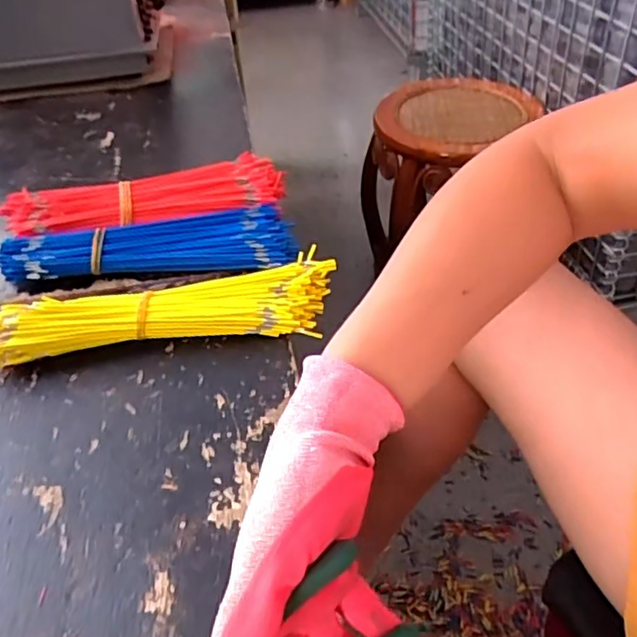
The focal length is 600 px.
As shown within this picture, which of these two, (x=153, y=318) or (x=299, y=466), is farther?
(x=153, y=318)

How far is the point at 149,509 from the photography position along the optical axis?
37.0 cm

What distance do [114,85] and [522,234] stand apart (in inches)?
27.53

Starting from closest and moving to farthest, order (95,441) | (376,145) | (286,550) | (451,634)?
(286,550), (95,441), (451,634), (376,145)

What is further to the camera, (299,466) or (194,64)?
(194,64)

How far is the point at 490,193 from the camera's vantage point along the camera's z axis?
328 millimetres

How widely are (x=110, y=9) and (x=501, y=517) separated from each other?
3.027 ft

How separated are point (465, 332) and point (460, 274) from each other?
0.101ft

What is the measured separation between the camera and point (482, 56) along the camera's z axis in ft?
4.284

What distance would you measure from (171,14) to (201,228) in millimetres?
679

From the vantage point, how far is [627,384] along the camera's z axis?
0.453 m

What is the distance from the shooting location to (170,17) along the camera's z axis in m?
1.033

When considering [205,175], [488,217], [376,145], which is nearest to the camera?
[488,217]

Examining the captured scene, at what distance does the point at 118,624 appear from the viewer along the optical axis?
32.2 cm

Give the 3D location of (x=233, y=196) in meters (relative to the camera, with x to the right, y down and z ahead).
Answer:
(-0.080, -0.115, 0.571)

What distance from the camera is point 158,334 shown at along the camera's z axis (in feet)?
1.530

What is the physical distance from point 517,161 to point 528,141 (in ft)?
0.046

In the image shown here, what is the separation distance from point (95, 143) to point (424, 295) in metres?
0.560

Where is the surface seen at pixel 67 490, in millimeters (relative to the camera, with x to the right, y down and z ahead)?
(-156, 108, 386)

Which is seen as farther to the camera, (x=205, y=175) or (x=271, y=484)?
(x=205, y=175)

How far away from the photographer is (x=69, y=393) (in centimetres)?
44.2

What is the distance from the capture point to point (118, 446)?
40.7 centimetres

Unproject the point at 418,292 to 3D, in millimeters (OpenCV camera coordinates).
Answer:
(51, -13, 309)
